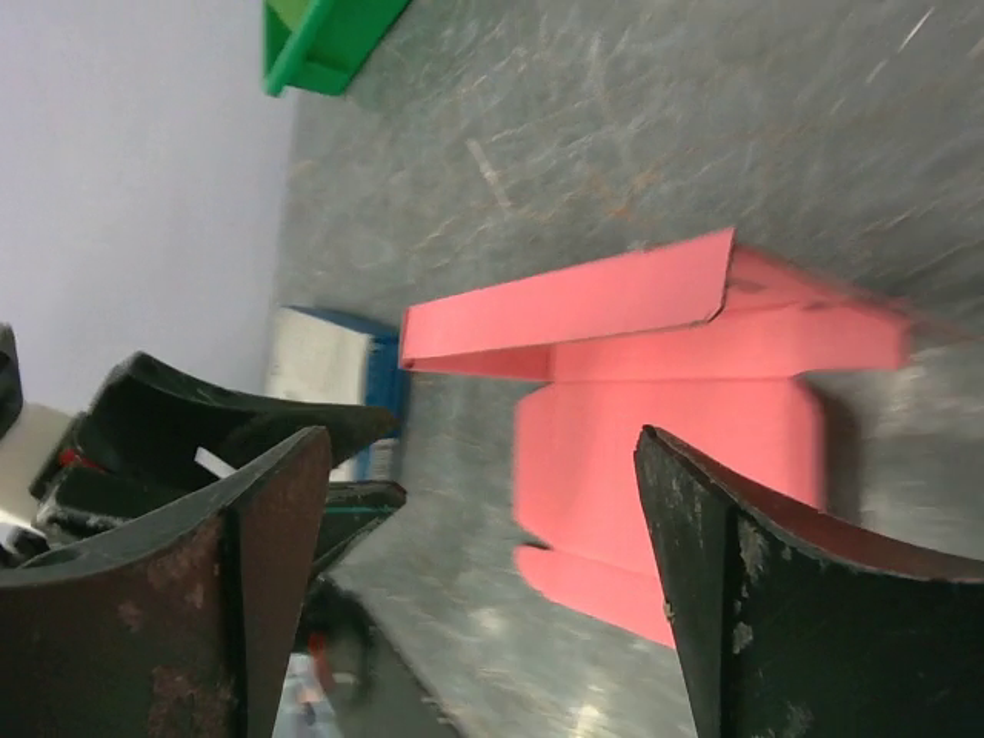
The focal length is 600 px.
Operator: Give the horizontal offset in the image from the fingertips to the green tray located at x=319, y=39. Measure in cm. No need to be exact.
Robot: Left 12 cm.
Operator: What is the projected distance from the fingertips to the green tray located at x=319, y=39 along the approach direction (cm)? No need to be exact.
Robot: Approximately 39 cm.
